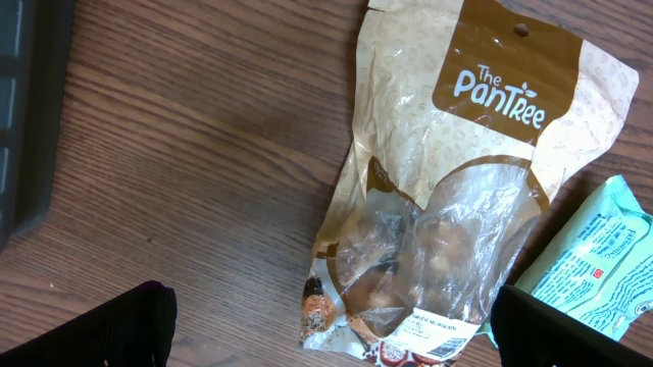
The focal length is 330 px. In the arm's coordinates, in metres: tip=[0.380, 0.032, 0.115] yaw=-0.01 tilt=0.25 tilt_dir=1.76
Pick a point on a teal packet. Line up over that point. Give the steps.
Teal packet: pixel (598, 254)
Spot straight below the gripper: (335, 199)
Error right in the image ~ 0.149 m
Error up in the image ~ -0.023 m
Image right, in the arm's axes = (cos(yaw), sin(yaw)) = (cos(-0.01), sin(-0.01)) = (1.000, -0.010)
Image up, in the arm's axes = (-sin(yaw), cos(yaw)) = (0.010, 1.000)
Move = error right * image right + error up * image up = 0.149 * (1.000, -0.010) + (-0.023) * (0.010, 1.000) = (0.149, -0.024) m
New position = tip + move = (0.380, 0.032) + (0.149, -0.024) = (0.529, 0.008) m
Length of the move = sqrt(0.149**2 + (-0.024)**2) = 0.151 m
Already lined up (within 0.02 m)? 0.151 >= 0.02, so no
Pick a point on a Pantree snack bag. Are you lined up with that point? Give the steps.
Pantree snack bag: pixel (460, 194)
Spot straight below the gripper: (335, 199)
Error right in the image ~ 0.067 m
Error up in the image ~ 0.013 m
Image right, in the arm's axes = (cos(yaw), sin(yaw)) = (cos(-0.01), sin(-0.01)) = (1.000, -0.010)
Image up, in the arm's axes = (-sin(yaw), cos(yaw)) = (0.010, 1.000)
Move = error right * image right + error up * image up = 0.067 * (1.000, -0.010) + 0.013 * (0.010, 1.000) = (0.067, 0.012) m
New position = tip + move = (0.380, 0.032) + (0.067, 0.012) = (0.447, 0.044) m
Length of the move = sqrt(0.067**2 + 0.012**2) = 0.068 m
Lined up (within 0.02 m)? 0.068 >= 0.02, so no
